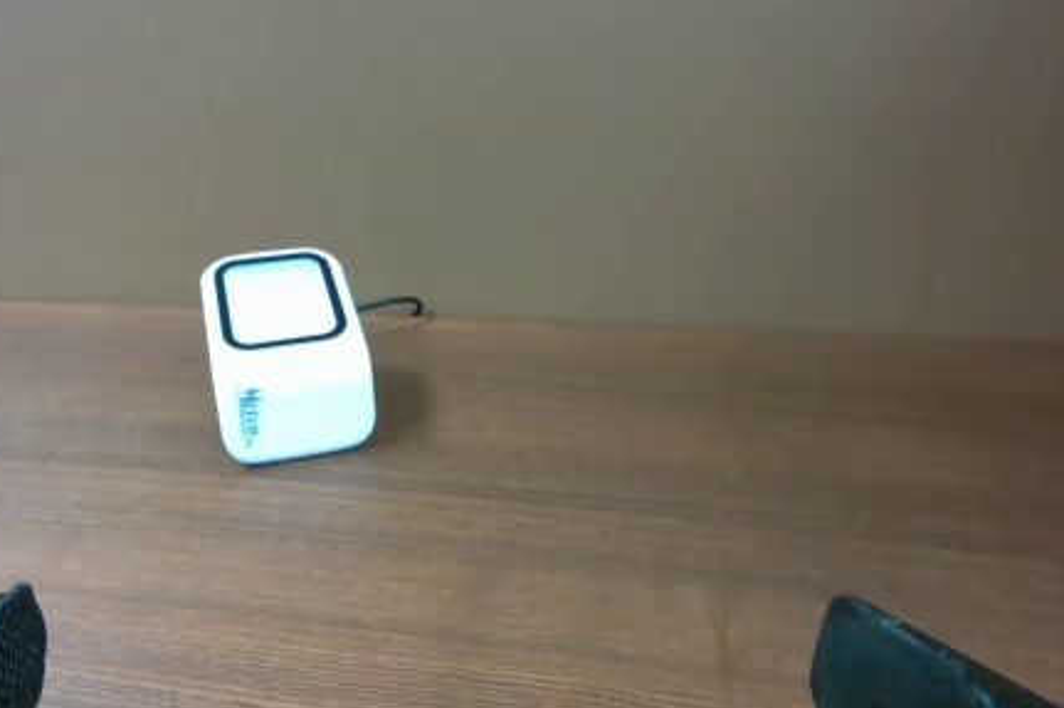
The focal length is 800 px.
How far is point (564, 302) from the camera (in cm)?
62.7
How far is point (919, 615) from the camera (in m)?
0.347
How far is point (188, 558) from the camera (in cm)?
38.9
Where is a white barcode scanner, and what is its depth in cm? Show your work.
Pixel: (285, 339)
Endpoints: (210, 365), (364, 343)
Apparent size = sqrt((364 - 210)^2 + (365 - 343)^2) = 156 px
True size: about 8.7 cm
Depth = focal length * true size / apparent size = 800 * 8.7 / 156 = 44.6 cm
